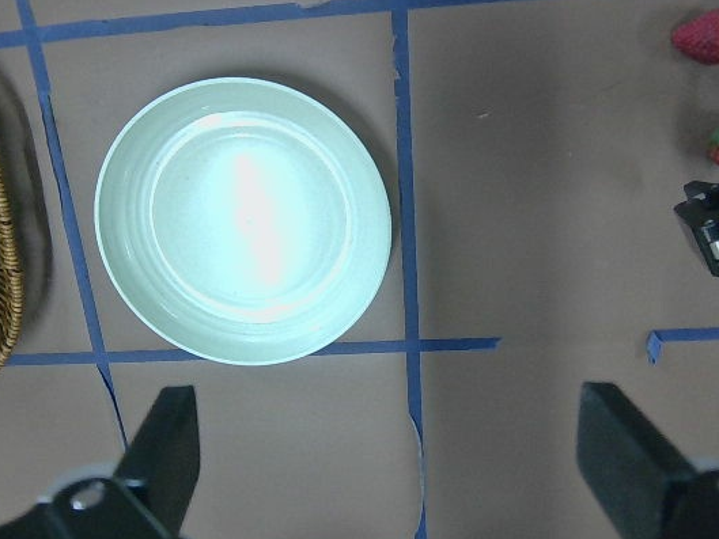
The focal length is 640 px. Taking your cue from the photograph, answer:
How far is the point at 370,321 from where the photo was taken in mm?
462

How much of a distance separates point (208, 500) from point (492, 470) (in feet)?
0.760

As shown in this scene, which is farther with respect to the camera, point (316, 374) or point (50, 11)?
point (316, 374)

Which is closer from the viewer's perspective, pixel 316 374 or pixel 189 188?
pixel 189 188

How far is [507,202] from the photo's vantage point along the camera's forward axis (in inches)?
16.81

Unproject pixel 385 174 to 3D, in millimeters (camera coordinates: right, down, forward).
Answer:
(17, -64, 423)

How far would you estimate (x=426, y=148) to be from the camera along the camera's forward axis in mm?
416

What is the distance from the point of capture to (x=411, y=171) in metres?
0.422

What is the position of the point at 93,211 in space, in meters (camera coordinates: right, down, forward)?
(-0.187, -0.041, 0.440)

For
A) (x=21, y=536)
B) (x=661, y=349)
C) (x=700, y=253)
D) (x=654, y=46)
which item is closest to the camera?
(x=21, y=536)

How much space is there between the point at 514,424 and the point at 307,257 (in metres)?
0.204

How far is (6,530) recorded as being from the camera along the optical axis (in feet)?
0.327

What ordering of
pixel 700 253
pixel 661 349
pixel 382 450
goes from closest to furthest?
pixel 700 253 → pixel 661 349 → pixel 382 450

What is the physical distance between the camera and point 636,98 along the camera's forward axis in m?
0.400

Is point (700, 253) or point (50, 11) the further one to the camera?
point (50, 11)

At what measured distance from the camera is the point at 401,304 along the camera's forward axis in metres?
0.457

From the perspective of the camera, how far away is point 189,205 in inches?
16.83

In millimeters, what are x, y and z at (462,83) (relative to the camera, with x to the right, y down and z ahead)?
(65, -118, 400)

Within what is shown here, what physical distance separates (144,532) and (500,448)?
444 mm

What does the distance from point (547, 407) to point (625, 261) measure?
124mm

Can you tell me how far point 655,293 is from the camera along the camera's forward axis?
446 millimetres

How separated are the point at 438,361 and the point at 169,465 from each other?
36.4 centimetres

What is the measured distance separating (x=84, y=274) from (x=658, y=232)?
402mm
